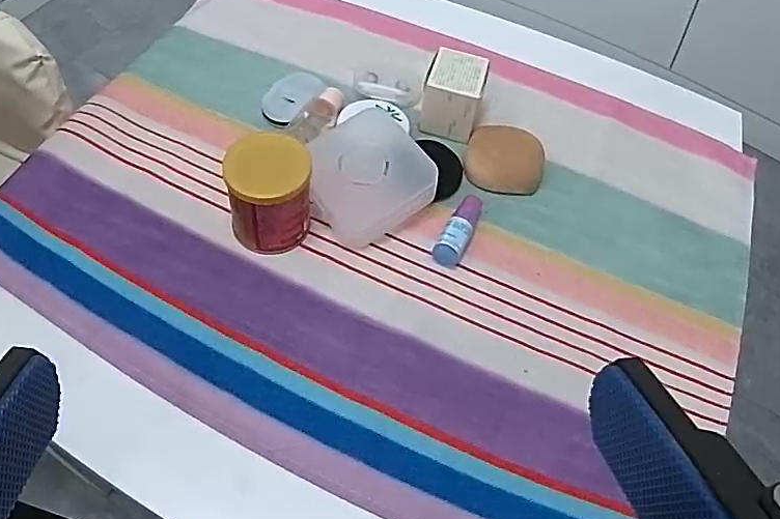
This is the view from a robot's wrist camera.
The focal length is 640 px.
Given the striped cloth and the translucent plastic container, return the one farther from the camera. Tell me briefly. I think the translucent plastic container.
I'm about to grab the translucent plastic container. How wide is it? Tell me briefly. Maybe 8.2 cm.
how far between the striped cloth at (429, 393) and the translucent plastic container at (371, 178)
Tell me briefly. Close to 14.8 cm.
